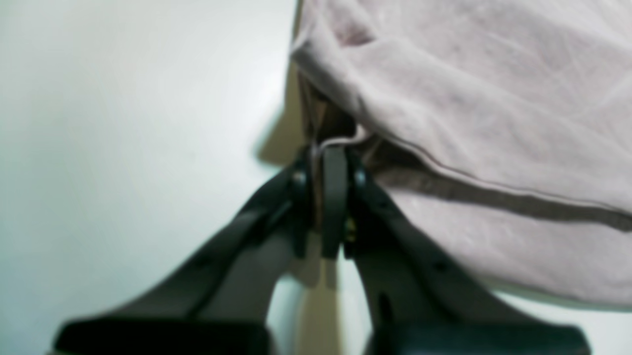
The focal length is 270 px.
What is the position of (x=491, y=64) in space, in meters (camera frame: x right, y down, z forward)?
(0.106, -0.072, 0.166)

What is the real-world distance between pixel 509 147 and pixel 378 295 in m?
0.129

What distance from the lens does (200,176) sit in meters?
0.113

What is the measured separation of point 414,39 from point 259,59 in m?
0.090

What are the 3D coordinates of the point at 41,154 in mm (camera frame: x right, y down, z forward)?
(-105, -10, 99)

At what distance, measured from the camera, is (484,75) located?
0.164 meters

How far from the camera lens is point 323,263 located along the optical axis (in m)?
0.121

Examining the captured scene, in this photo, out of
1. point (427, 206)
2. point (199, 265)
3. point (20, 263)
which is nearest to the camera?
point (199, 265)

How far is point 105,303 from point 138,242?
0.023 meters

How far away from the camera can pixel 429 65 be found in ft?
0.489

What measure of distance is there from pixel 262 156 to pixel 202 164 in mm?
26

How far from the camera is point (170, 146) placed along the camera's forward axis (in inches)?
4.40

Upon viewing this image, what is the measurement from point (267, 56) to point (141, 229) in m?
0.095

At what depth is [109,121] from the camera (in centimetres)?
10.8

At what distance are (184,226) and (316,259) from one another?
57 millimetres

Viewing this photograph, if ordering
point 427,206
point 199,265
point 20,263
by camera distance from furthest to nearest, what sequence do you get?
point 427,206
point 20,263
point 199,265

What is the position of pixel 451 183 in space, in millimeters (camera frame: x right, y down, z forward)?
(67, 2, 139)

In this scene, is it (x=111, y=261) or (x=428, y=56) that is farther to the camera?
(x=428, y=56)

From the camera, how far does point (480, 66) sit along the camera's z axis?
164 millimetres

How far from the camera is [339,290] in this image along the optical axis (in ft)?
0.394

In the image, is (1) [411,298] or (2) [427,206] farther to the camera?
(2) [427,206]

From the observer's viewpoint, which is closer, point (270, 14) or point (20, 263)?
point (20, 263)

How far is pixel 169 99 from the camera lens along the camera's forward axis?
0.115 meters
